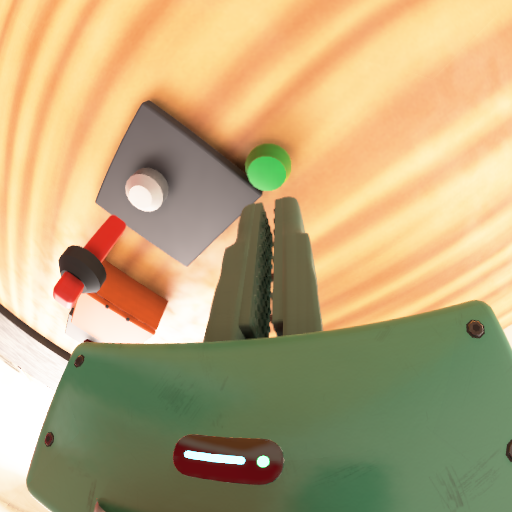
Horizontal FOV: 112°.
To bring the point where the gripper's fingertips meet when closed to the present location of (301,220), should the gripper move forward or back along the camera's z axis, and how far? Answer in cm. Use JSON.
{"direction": "back", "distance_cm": 3.5}

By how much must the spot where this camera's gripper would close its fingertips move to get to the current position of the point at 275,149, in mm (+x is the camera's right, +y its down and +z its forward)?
(1, -31, -2)

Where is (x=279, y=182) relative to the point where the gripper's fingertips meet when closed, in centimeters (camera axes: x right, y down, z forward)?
(0.3, -1.2, 0.3)

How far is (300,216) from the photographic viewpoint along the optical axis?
108 millimetres

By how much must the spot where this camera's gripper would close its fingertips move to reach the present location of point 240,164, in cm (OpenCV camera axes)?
(-2.0, -3.0, 2.2)

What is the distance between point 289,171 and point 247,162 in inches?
1.00

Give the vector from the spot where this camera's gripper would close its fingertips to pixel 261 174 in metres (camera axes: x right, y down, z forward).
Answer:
(-0.007, -0.016, 0.000)

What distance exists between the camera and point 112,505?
1.05 inches

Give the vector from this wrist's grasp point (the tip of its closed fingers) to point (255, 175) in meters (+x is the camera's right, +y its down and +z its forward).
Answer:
(-0.010, -0.016, 0.001)

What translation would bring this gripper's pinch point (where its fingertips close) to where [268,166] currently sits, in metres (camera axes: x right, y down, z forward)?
(-0.003, -0.020, -0.003)

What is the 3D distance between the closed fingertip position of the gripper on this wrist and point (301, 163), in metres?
0.04

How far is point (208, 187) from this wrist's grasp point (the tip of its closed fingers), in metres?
0.05

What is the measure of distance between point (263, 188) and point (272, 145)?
0.03 m

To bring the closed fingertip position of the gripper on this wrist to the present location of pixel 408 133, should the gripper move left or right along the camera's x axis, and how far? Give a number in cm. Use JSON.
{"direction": "right", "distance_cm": 8.5}

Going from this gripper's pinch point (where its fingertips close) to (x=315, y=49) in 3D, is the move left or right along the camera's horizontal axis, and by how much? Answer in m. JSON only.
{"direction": "right", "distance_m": 0.022}

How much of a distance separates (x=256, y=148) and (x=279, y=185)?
0.03 metres

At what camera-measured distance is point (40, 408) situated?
84.44 inches

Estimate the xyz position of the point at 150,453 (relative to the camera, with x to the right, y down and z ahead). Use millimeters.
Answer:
(-19, 36, 35)

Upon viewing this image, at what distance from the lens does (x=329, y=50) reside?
0.356 feet

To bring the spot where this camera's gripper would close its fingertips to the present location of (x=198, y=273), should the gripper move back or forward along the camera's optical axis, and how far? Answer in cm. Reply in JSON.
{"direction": "forward", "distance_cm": 9.9}
